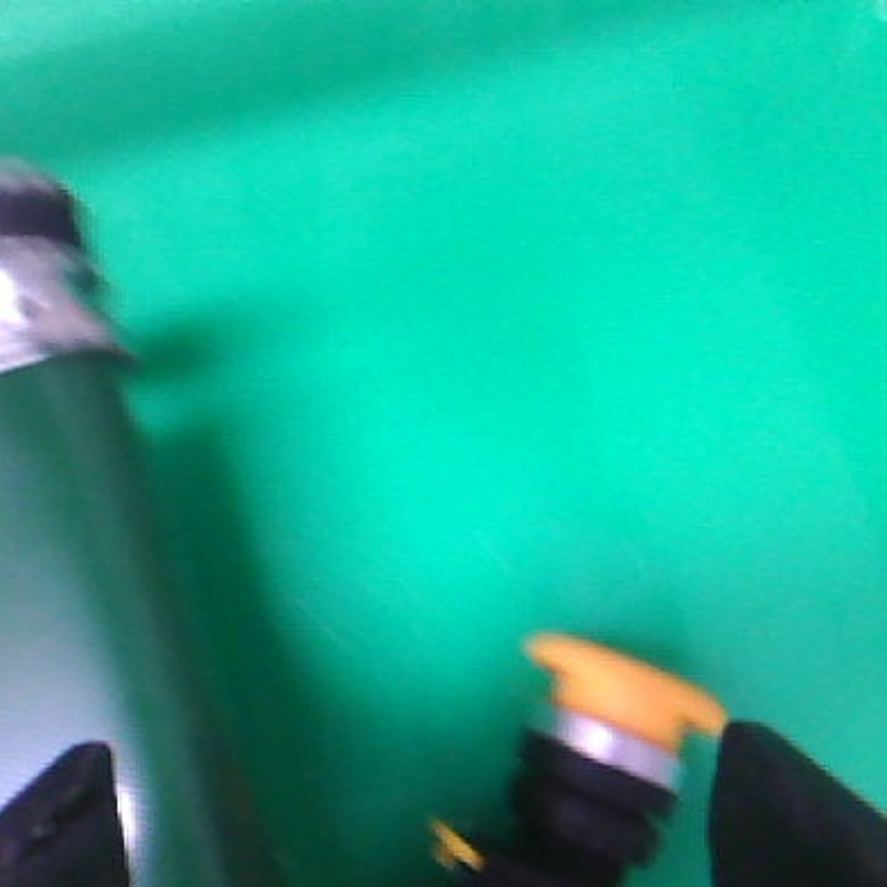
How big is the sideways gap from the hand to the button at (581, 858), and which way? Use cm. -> right: 2.6 cm
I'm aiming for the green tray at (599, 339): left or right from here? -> right
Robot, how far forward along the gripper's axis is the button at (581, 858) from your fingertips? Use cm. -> 6.1 cm
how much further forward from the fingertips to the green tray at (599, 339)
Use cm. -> 14.4 cm
